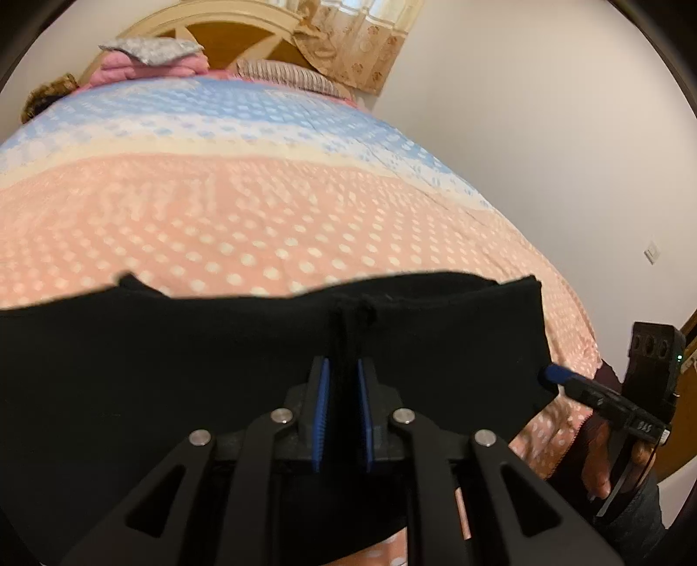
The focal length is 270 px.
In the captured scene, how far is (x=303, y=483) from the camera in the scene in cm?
9.4

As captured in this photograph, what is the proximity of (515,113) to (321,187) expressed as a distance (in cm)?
171.2

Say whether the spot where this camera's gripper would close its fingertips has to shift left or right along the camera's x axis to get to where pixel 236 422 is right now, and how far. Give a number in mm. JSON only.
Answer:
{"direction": "left", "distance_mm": 45}

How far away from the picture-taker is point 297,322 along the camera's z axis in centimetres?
12.9

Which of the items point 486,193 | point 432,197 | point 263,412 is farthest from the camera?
point 486,193

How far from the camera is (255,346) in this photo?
4.72 inches

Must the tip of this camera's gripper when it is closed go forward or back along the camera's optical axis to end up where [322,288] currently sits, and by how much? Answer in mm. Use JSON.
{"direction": "forward", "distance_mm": 32}

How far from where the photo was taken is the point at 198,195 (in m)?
0.216

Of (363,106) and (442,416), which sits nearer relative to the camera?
(442,416)

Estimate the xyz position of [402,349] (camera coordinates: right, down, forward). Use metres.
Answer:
(0.034, 0.029, 0.143)

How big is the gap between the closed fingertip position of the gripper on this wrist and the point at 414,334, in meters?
0.048

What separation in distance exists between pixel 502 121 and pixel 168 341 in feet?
6.305

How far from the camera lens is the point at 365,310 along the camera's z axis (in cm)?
13.8

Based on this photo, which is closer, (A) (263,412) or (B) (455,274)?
(A) (263,412)

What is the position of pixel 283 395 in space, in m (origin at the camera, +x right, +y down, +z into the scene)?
(-0.026, 0.045, 0.116)

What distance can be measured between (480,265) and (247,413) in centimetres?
26.7

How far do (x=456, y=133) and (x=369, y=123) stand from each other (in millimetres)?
1076

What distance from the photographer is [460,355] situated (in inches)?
6.25

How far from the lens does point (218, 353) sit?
0.113 metres

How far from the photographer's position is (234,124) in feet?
1.266

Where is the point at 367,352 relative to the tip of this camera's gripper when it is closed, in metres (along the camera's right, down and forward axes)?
(0.014, -0.007, 0.004)

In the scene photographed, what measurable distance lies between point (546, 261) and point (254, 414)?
0.649m

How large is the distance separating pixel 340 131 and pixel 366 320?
61.6 centimetres

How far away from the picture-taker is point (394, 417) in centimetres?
7.5

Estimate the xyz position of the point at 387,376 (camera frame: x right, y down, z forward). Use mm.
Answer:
(25, 42, 135)

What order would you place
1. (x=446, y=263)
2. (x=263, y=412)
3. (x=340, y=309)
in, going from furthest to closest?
1. (x=446, y=263)
2. (x=340, y=309)
3. (x=263, y=412)

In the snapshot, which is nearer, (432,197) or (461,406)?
(461,406)
